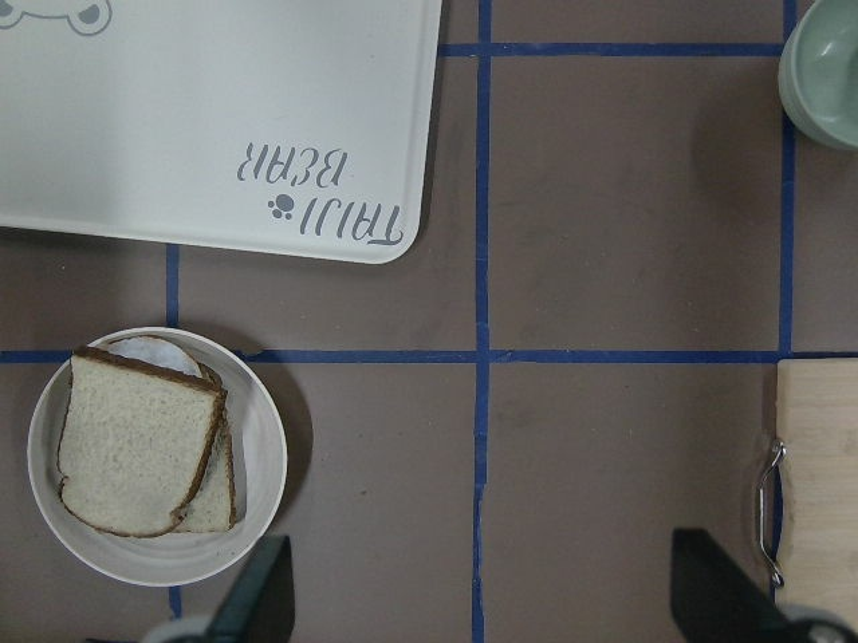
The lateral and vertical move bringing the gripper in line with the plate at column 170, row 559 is 21.8 cm to the left and 16.5 cm down.
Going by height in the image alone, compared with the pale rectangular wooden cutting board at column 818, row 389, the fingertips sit lower.
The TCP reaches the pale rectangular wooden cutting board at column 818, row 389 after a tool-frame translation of 28.1 cm to the right, 2.8 cm down and 31.2 cm forward.
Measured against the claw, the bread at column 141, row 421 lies left.
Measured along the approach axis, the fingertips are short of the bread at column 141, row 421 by 28.9 cm.
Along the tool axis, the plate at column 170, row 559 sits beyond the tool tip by 31.3 cm.
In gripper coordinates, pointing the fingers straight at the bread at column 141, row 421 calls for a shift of 22.4 cm to the left and 4.7 cm down.
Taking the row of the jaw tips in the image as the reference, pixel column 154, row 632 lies below it.
